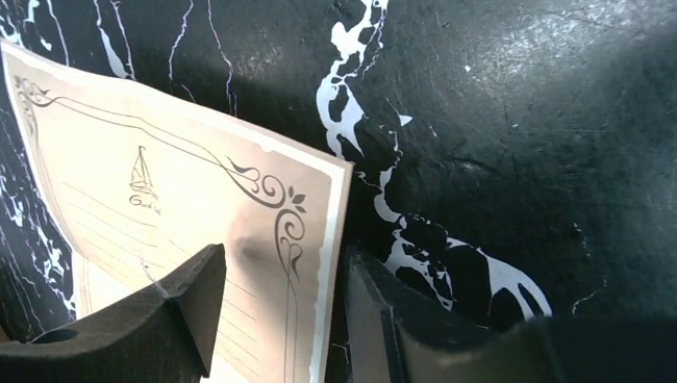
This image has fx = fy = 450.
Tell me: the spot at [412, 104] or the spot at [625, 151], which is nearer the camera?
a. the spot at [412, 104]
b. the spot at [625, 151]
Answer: b.
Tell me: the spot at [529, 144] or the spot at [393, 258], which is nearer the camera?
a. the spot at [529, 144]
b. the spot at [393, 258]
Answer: a.
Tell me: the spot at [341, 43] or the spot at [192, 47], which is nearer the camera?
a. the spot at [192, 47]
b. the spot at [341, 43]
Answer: b.
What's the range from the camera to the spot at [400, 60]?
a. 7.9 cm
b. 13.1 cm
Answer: b.
